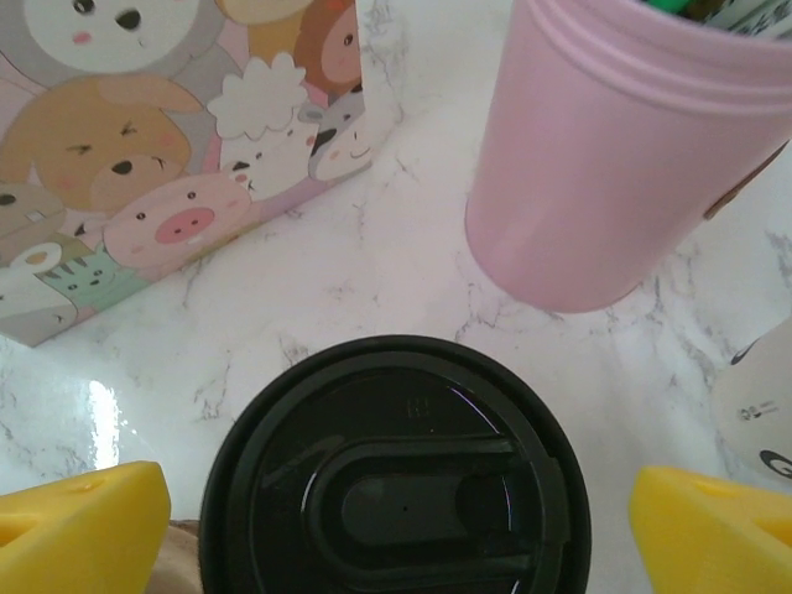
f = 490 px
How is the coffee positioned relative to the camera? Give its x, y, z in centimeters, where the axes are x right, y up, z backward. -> 0.0, -3.8, -10.5
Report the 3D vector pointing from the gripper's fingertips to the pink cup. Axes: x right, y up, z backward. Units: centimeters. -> 7.2, 8.1, -6.4
